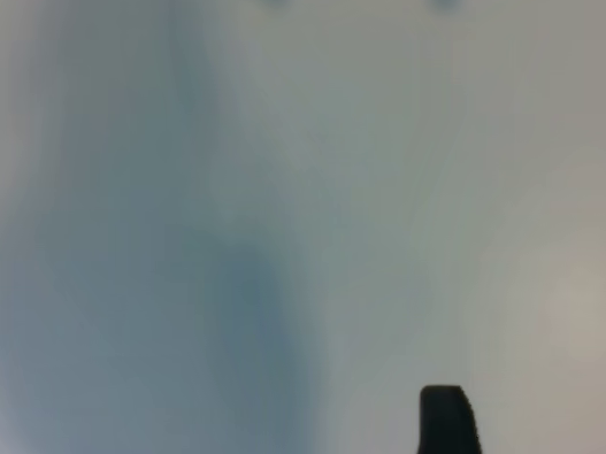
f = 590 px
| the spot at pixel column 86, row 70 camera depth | 24.4 centimetres |
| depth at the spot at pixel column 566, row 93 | 21.8 centimetres |
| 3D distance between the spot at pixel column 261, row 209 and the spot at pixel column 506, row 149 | 10.4 centimetres |
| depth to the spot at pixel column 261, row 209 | 25.6 centimetres |
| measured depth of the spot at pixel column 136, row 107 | 24.7 centimetres |
